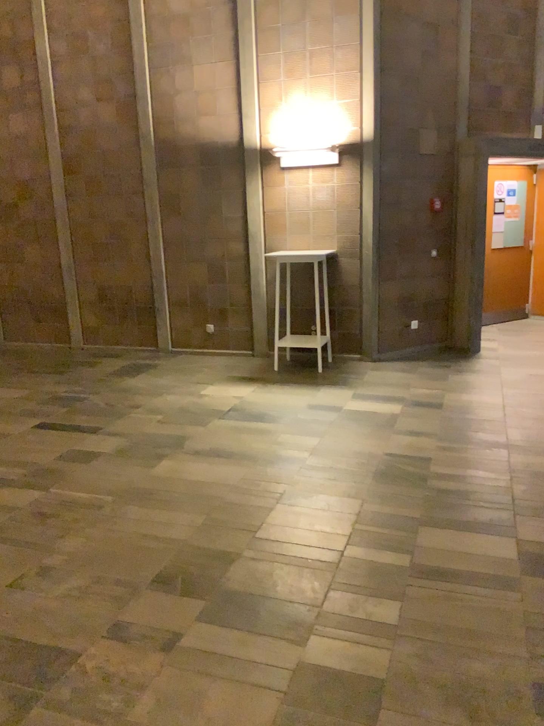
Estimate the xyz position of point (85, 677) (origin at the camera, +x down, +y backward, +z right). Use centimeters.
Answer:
(110, -206, -64)

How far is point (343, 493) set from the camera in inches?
133

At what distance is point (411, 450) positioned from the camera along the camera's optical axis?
3941 mm

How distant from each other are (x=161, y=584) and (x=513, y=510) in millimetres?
1809

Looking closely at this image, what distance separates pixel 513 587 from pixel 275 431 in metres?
2.18

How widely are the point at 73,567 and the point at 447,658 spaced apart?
1.63 m

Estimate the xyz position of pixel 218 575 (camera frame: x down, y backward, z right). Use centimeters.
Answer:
(96, -262, -23)

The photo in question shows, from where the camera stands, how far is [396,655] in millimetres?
2123

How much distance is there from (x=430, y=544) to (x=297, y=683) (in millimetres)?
1059

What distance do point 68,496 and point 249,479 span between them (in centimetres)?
104

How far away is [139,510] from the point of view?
10.6 ft

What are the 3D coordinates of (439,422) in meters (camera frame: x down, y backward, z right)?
(0.50, -4.45, 1.24)

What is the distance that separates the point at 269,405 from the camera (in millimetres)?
4973

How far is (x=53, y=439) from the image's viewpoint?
4352 millimetres

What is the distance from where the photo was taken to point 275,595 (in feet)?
8.14

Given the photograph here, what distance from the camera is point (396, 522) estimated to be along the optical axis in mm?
3037

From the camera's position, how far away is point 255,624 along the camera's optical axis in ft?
7.58
